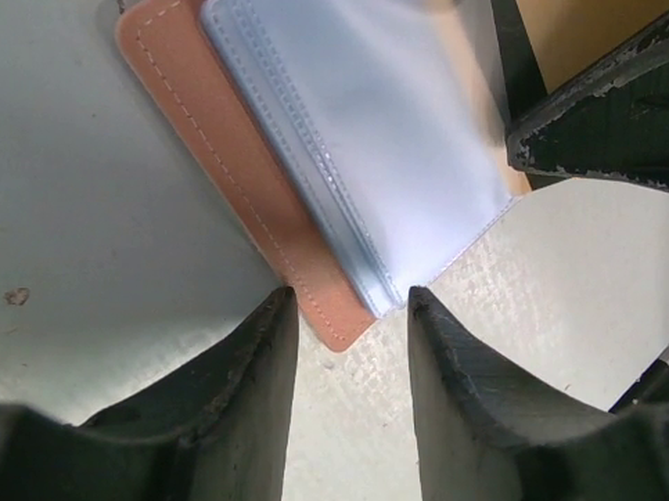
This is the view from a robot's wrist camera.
The distance from the camera to the surface at (x=290, y=317) comes out to 12.8 cm.
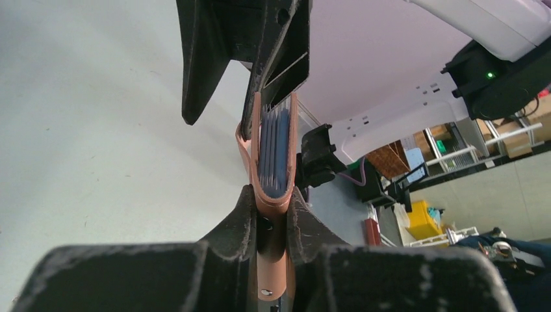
The distance from the camera to the surface at (x=49, y=128) comes out to 28.1 cm.
